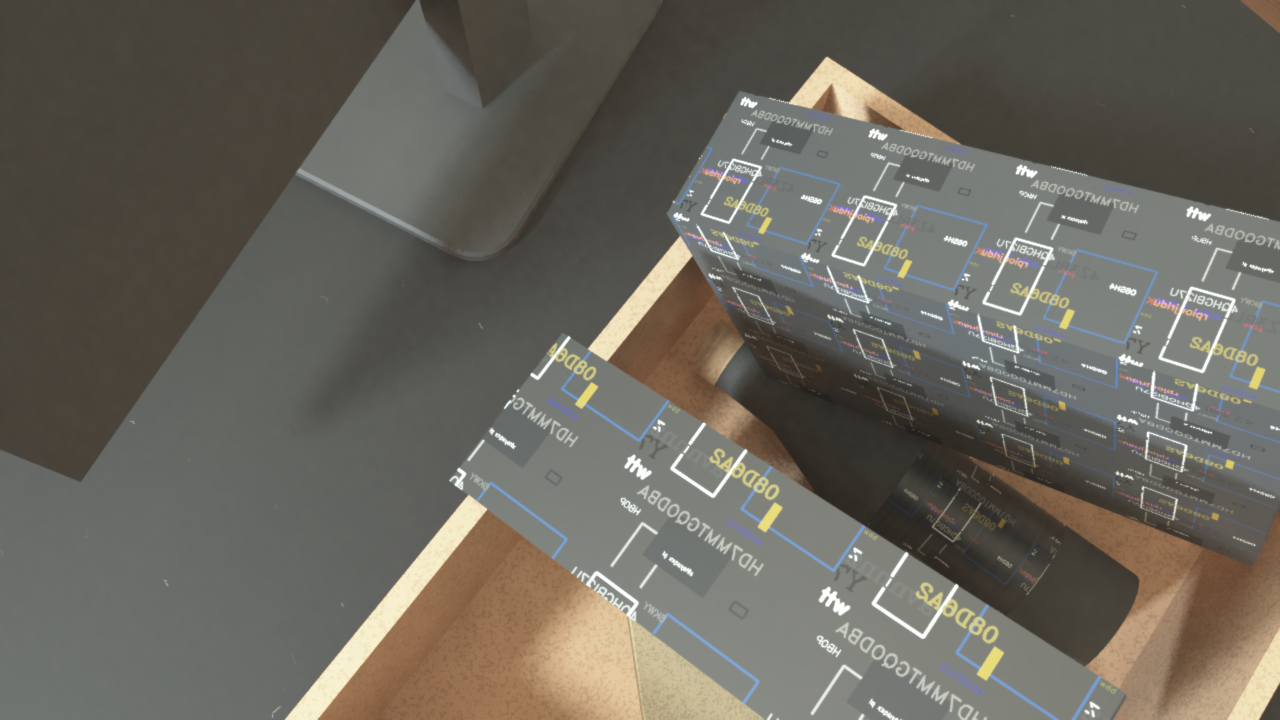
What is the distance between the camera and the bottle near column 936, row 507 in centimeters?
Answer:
51.2 centimetres
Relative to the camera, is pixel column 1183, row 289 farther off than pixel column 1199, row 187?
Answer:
no
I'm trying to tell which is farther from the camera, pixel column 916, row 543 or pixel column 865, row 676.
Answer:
pixel column 916, row 543
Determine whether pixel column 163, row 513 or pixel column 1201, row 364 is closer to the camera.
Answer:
pixel column 1201, row 364
